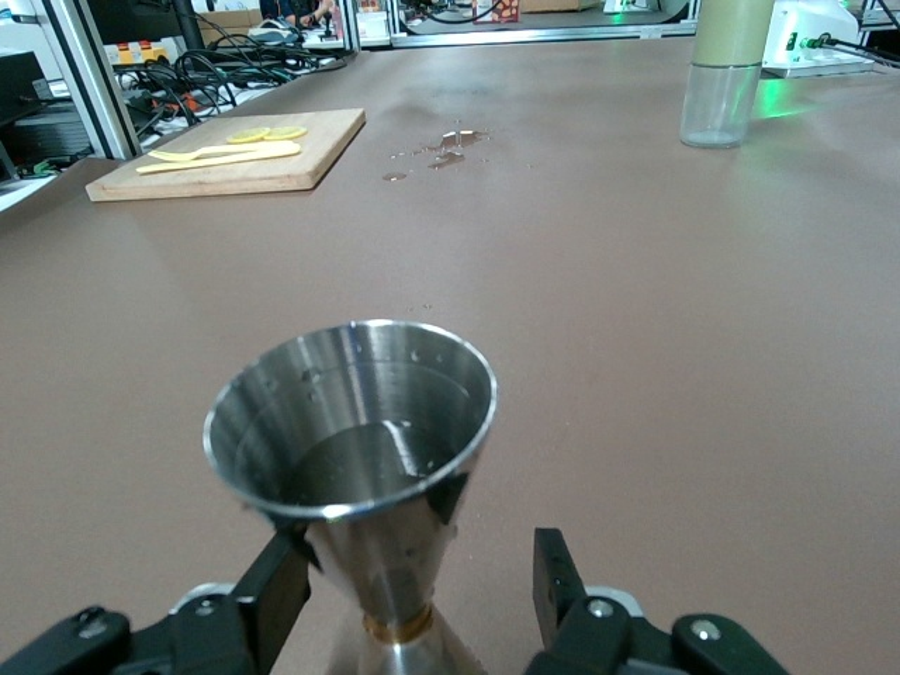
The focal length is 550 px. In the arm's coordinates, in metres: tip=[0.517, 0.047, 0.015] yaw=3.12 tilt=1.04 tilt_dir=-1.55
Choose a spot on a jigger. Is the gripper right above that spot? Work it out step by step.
Jigger: at (353, 422)
Spot straight below the gripper: (420, 549)
Gap right in the picture: about -0.006 m
Gap up in the picture: about -0.014 m (measured in the arm's xy plane; from this camera angle, the point appears above the landing spot)
Picture right, in the arm's axes = (cos(yaw), sin(yaw)) = (cos(3.12), sin(3.12)) = (-1.000, 0.022)
Picture up, in the arm's axes = (-sin(yaw), cos(yaw)) = (-0.022, -1.000)
Move = gap right * picture right + gap up * picture up = -0.006 * (-1.000, 0.022) + (-0.014) * (-0.022, -1.000) = (0.006, 0.014) m
Goal = tip + move = (0.517, 0.047) + (0.006, 0.014) = (0.523, 0.061) m
Length of the move = sqrt(0.006^2 + 0.014^2) = 0.015 m
Lined up (within 0.02 m)? 0.015 < 0.02, so yes
